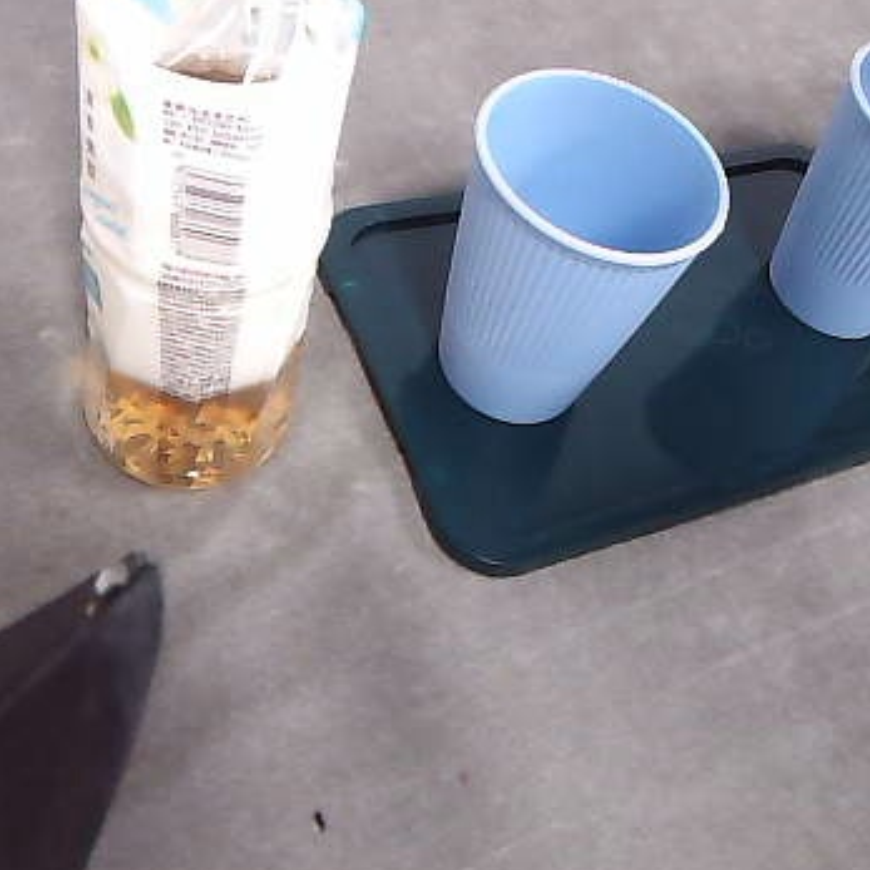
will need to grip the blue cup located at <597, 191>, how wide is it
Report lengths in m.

Approximately 0.074 m.

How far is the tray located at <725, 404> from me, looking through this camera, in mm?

Approximately 444 mm.

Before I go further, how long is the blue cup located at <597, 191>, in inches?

Approximately 4.6 in.

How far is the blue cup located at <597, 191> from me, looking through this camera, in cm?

Approximately 40.1 cm.

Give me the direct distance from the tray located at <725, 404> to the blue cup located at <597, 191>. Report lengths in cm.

Approximately 10.4 cm.

